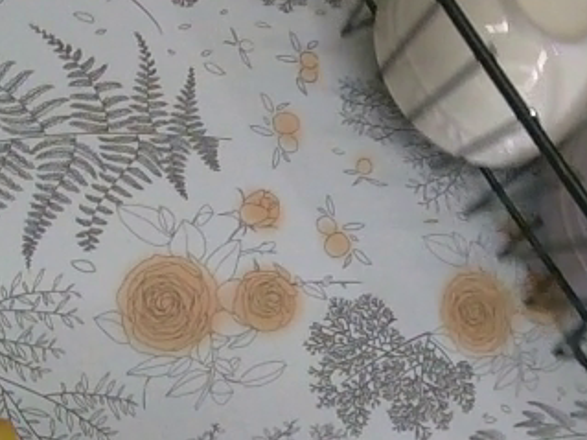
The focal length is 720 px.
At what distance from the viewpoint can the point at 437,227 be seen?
34.9 cm

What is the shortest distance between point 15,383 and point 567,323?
258 millimetres

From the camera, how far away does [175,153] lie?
0.31 m

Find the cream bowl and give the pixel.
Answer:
(490, 43)

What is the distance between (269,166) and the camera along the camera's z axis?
1.071 ft

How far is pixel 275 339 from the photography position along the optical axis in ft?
1.01

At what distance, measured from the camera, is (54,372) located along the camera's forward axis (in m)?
0.28

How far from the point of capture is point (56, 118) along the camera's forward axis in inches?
11.78

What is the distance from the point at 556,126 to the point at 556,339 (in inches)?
4.64

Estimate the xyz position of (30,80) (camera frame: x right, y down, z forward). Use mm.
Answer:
(-108, -58, 300)

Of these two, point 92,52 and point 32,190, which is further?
point 92,52

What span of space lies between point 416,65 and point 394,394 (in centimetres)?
14.4

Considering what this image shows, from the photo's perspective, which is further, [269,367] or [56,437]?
[269,367]

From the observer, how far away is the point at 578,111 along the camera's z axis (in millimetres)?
302

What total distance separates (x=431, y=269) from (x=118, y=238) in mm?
145

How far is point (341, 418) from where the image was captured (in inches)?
12.14

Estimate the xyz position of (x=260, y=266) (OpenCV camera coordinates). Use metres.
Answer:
(-0.014, 0.020, 0.313)

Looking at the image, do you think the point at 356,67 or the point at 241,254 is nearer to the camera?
the point at 241,254
